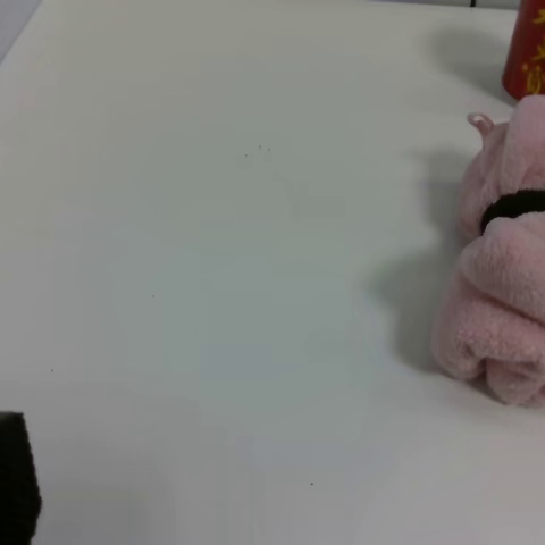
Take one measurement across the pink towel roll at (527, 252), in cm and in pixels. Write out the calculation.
True size: about 17.5 cm
Edges: (527, 95), (527, 407)
Size in the image = 407 - 95 = 312 px
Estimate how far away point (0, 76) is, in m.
0.588
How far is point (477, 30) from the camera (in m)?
0.612
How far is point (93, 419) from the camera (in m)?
0.387
